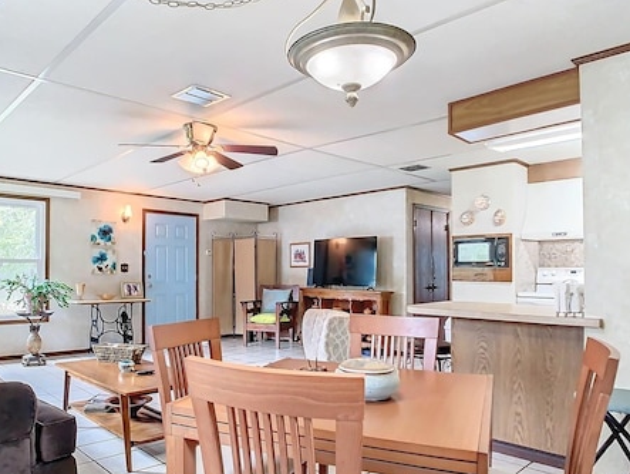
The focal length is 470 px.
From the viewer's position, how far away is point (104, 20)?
229cm

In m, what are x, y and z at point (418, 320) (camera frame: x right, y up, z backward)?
(0.50, -0.41, -2.34)

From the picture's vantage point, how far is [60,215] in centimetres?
636

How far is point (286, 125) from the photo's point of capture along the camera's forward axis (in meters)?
4.02

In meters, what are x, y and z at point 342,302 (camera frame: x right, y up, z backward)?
(0.41, -1.03, -7.39)

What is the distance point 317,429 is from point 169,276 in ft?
22.2

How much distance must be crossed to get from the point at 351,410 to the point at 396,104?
2.93 meters

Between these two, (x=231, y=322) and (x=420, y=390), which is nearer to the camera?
(x=420, y=390)

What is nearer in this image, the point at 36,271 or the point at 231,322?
the point at 36,271

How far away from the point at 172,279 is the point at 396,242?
3.59m

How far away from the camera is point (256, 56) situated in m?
2.71

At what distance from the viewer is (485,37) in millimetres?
2589

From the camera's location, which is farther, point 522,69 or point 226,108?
point 226,108

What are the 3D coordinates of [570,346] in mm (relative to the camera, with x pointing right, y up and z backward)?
(1500, -652, -2884)

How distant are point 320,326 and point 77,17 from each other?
10.2 feet

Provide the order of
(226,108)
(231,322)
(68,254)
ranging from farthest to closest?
(231,322), (68,254), (226,108)

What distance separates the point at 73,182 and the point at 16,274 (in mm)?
1426

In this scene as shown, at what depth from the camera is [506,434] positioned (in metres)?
3.06

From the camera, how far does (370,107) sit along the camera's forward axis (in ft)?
11.8

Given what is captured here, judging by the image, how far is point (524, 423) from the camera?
9.85 ft

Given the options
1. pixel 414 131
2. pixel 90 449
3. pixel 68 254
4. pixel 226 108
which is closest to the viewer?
pixel 90 449

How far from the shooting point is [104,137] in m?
4.20

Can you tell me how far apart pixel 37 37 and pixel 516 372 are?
336 cm
